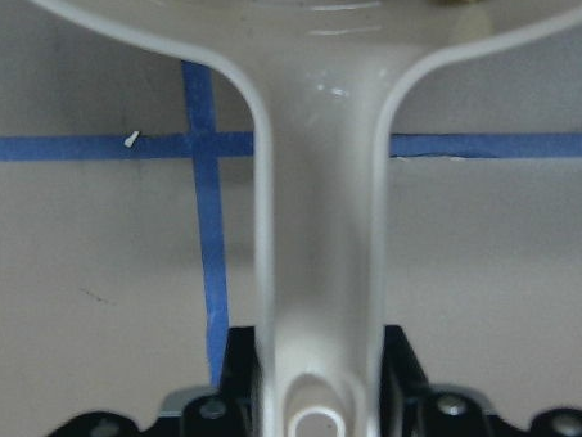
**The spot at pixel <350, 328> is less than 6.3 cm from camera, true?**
no

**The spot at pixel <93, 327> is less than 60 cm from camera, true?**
yes

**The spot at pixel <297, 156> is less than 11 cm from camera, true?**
no

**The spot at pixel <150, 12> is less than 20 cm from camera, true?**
yes

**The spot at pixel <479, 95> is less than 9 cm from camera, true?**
no

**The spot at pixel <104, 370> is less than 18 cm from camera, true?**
no

